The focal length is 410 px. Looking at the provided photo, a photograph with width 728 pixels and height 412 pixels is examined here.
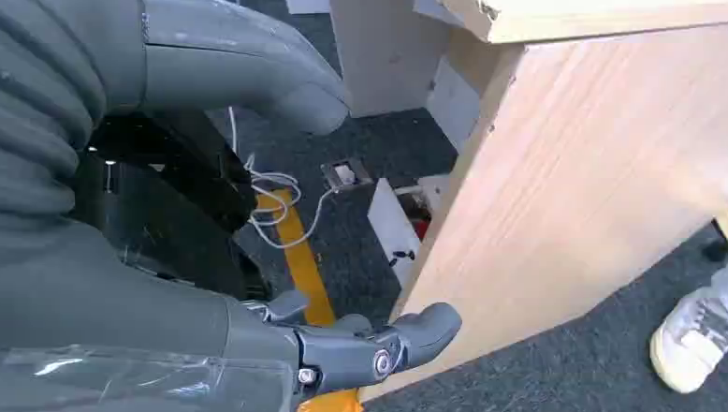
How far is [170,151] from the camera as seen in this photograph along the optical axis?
41.6 cm

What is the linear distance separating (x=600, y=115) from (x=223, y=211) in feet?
1.380

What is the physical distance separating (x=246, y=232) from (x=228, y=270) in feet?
1.858

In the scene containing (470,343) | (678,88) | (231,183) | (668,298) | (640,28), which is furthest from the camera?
(668,298)

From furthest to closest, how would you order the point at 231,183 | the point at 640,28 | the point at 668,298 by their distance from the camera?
1. the point at 668,298
2. the point at 231,183
3. the point at 640,28

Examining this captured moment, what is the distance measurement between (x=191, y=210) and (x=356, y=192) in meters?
0.737

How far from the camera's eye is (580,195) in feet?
1.278

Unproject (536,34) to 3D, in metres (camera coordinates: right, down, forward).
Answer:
(0.086, -0.086, 0.205)

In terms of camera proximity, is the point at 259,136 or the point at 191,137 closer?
the point at 191,137

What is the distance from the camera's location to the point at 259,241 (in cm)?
92.3

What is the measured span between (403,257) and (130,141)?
2.014 ft

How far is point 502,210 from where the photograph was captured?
350 mm

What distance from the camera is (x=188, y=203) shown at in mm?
360

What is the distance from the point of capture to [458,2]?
0.206 meters

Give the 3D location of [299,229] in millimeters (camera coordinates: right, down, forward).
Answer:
(-154, 57, 966)

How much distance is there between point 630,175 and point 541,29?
0.864 ft

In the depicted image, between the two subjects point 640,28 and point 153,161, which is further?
point 153,161

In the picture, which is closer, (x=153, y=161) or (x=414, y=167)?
(x=153, y=161)

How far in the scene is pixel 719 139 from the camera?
16.19 inches

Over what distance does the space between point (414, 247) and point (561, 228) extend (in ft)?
1.366

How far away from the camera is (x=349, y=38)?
3.490ft

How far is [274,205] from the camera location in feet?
3.262

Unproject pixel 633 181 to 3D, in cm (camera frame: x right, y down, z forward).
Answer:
(27.1, -2.5, 41.3)
